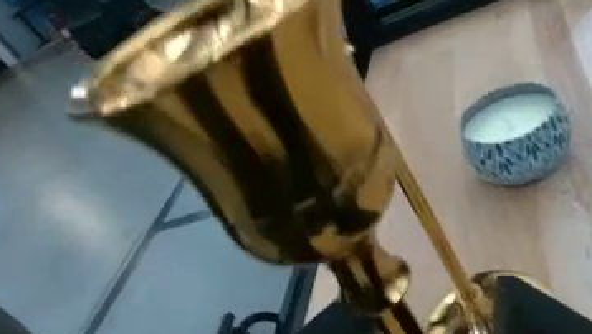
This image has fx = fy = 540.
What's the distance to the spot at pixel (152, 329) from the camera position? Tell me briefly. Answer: About 1.88 m.
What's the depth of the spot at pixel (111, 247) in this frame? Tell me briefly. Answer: About 2.57 m.
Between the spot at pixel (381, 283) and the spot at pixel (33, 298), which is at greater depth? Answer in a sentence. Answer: My answer is the spot at pixel (33, 298).
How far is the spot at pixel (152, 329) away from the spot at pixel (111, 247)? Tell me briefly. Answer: Best guess: 0.80 m.
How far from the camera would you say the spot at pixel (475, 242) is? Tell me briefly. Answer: Maybe 0.28 m.
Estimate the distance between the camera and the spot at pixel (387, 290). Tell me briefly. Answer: Roughly 0.09 m from the viewpoint.
